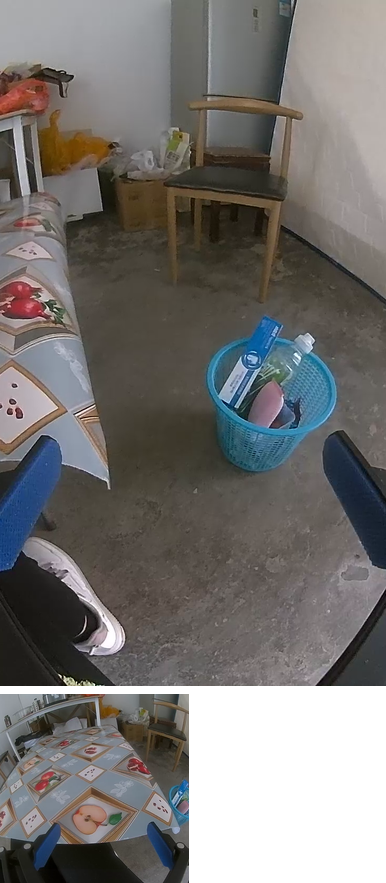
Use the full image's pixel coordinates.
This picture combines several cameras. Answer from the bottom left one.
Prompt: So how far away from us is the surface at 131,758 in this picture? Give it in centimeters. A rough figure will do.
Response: 33 cm.

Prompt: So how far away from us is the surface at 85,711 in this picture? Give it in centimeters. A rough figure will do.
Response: 159 cm.

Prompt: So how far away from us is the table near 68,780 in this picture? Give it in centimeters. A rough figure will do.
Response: 31 cm.

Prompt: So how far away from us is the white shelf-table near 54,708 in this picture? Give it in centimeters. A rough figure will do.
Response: 78 cm.

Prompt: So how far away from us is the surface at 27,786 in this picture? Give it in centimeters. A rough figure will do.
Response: 32 cm.

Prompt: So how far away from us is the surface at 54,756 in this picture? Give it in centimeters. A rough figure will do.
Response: 44 cm.

